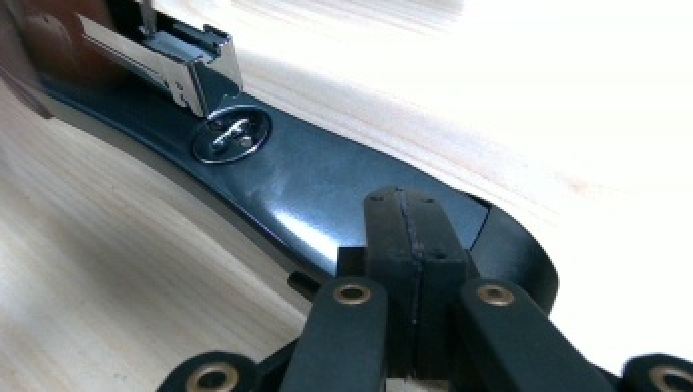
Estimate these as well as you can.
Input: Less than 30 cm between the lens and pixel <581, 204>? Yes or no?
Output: Yes
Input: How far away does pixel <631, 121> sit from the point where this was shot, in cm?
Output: Roughly 16.5 cm from the viewpoint.
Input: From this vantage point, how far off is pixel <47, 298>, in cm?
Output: Looks like 12.4 cm.
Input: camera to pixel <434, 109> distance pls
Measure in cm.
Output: It's roughly 17.2 cm from the lens.
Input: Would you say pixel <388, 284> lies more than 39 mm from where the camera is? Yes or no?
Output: Yes
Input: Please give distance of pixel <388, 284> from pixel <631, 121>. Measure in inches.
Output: Best guess: 5.6 in.
